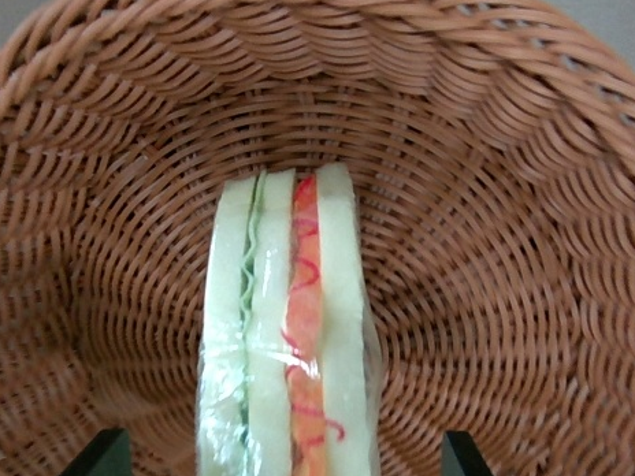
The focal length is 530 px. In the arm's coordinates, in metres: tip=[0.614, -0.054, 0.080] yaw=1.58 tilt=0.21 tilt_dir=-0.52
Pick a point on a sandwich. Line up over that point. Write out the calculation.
Sandwich: pixel (289, 412)
Spot straight below the gripper: (290, 438)
Gap right in the picture: about 0.002 m
Gap up in the picture: about 0.015 m
Picture right, in the arm's axes = (cos(yaw), sin(yaw)) = (cos(1.58), sin(1.58)) = (-0.009, 1.000)
Picture up, in the arm's axes = (-sin(yaw), cos(yaw)) = (-1.000, -0.009)
Move = gap right * picture right + gap up * picture up = 0.002 * (-0.009, 1.000) + 0.015 * (-1.000, -0.009) = (-0.015, 0.002) m
Goal = tip + move = (0.614, -0.054) + (-0.015, 0.002) = (0.599, -0.052) m
Distance to move = sqrt((-0.015)^2 + 0.002^2) = 0.015 m
Lined up before the move (within 0.02 m)? 0.015 < 0.02, so yes
